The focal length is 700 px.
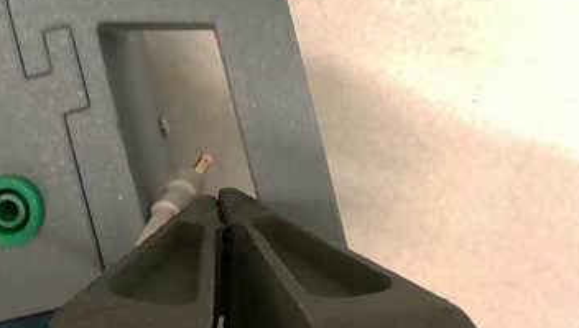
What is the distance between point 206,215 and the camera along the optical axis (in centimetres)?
12.3

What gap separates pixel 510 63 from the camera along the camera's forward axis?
0.734 ft

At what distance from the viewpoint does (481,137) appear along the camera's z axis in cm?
22.7

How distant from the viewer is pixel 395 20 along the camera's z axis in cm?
21.9

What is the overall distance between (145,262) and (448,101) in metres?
0.15

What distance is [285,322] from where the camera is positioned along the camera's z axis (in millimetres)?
94

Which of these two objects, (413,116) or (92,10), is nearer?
(92,10)

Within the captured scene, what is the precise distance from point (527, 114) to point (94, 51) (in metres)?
0.14

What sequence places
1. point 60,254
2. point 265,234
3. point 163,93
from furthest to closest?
point 163,93 → point 60,254 → point 265,234

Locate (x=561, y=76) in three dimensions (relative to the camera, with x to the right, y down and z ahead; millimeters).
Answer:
(81, -27, 226)

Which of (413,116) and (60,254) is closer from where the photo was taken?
(60,254)

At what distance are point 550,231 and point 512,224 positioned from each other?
12 mm

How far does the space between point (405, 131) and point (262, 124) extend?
0.09 metres

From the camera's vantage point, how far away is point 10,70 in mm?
134

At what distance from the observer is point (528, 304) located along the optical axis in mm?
237

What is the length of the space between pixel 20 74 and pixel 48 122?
0.44 inches

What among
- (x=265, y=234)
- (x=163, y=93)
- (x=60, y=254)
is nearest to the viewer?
(x=265, y=234)

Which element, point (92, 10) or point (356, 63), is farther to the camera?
point (356, 63)

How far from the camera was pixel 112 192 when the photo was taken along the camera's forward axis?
0.455ft

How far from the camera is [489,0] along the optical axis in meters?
0.22

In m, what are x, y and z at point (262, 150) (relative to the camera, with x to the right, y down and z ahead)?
(-0.006, -0.003, 0.141)

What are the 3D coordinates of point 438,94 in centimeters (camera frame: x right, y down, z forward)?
(4.5, -2.2, 22.4)
